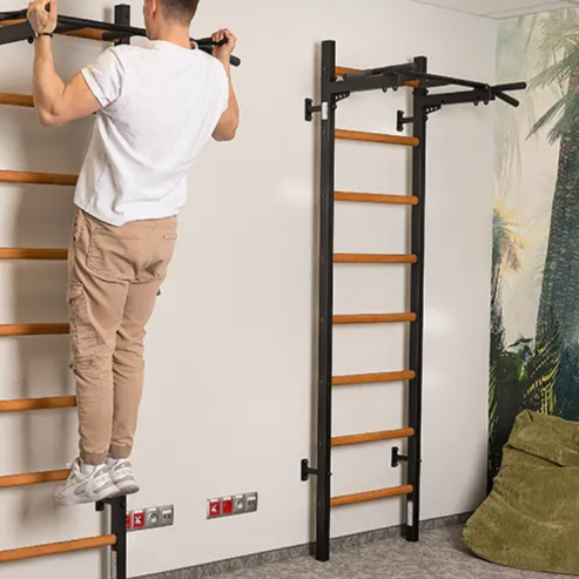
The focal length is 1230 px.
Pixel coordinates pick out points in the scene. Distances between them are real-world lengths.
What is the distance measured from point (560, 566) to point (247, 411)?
1.44 meters

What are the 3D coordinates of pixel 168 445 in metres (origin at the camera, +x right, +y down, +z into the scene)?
(-0.48, 0.61, 4.80)

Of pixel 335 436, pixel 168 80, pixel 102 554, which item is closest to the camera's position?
pixel 168 80

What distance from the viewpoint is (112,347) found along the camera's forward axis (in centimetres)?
401

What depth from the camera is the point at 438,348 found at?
5.96 meters

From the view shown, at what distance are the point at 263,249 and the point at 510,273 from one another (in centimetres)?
155

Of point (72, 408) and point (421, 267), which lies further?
point (421, 267)

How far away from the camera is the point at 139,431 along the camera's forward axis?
4.69 m

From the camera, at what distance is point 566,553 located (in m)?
5.13

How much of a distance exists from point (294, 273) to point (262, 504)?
3.27ft

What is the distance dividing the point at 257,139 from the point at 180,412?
3.87 ft

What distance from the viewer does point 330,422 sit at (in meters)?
5.33

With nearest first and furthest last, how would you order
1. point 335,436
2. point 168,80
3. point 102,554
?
point 168,80 → point 102,554 → point 335,436

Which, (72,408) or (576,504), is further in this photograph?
(576,504)

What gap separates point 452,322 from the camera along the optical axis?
237 inches

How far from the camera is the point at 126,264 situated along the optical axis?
3.96m

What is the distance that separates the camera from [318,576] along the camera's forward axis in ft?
16.5

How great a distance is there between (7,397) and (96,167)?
932 mm

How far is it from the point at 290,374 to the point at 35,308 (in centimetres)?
135

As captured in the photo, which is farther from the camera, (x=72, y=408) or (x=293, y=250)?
(x=293, y=250)

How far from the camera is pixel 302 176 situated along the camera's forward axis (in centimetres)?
530

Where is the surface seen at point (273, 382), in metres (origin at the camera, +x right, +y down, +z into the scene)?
(-0.07, 0.39, 5.21)

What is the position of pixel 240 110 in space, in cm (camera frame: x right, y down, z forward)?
(-20, -73, 505)
